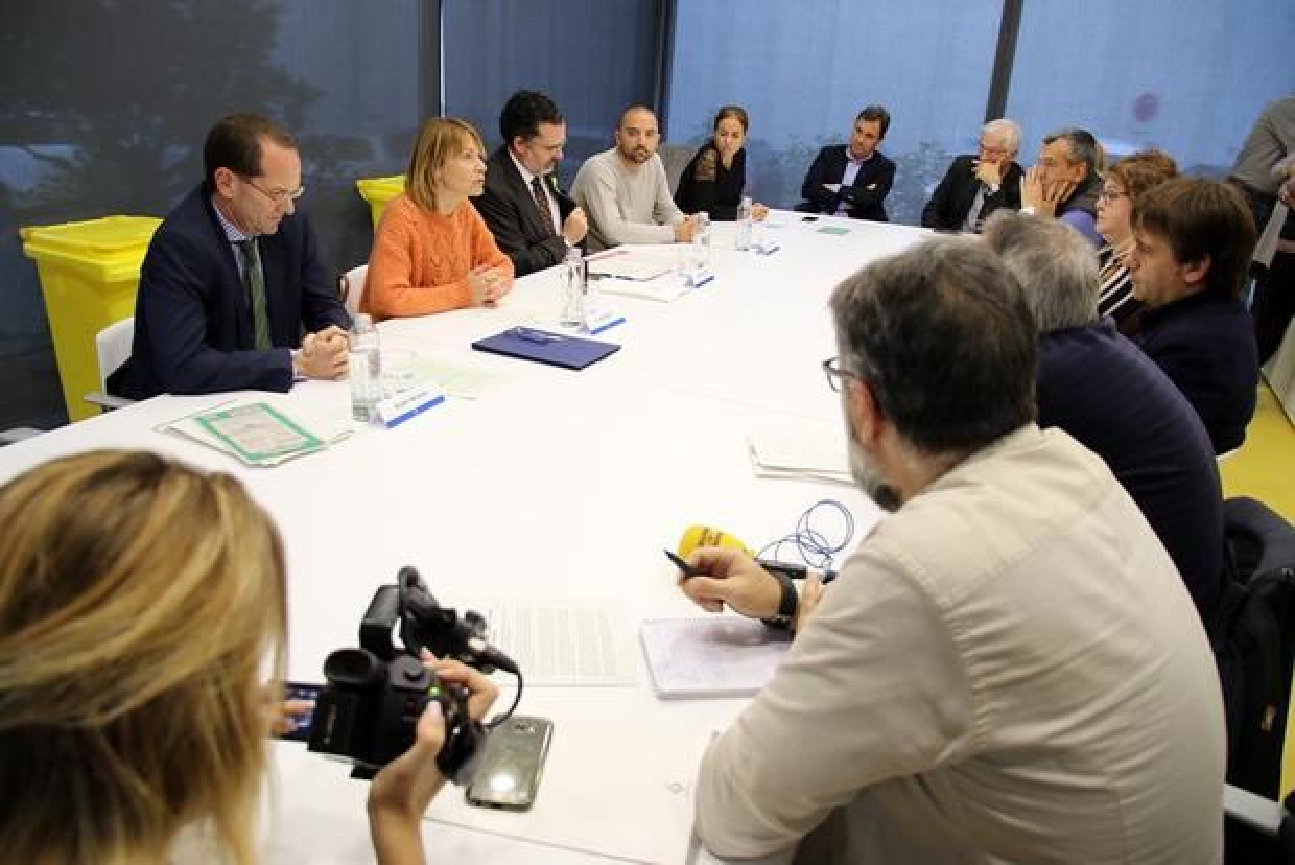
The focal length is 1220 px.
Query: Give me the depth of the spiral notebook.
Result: About 5.7 feet from the camera.
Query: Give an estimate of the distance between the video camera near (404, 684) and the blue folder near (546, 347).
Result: Roughly 5.3 feet in a straight line.
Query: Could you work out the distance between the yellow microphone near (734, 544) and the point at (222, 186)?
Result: Somewhere around 4.7 feet.
